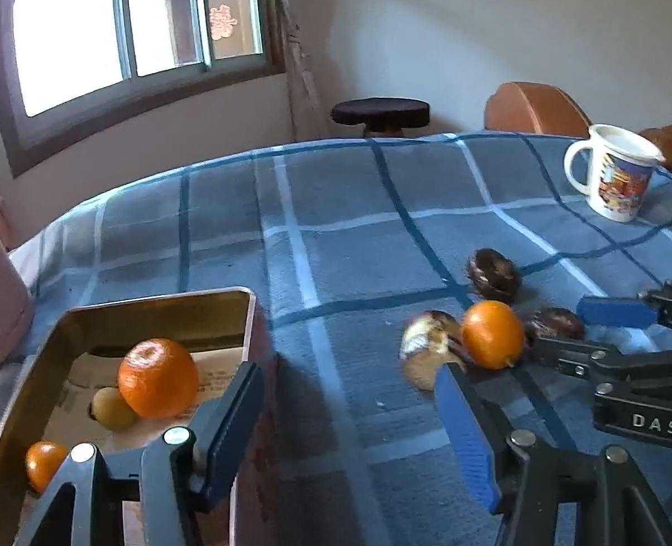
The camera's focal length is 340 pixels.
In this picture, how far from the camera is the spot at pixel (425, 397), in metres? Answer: 0.169m
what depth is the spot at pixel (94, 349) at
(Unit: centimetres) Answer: 19.5cm
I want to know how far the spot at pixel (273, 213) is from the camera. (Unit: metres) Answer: 0.319m
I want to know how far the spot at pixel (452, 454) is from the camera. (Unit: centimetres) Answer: 14.0cm
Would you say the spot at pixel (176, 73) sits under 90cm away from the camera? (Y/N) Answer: N
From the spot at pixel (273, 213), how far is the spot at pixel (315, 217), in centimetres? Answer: 4.1cm
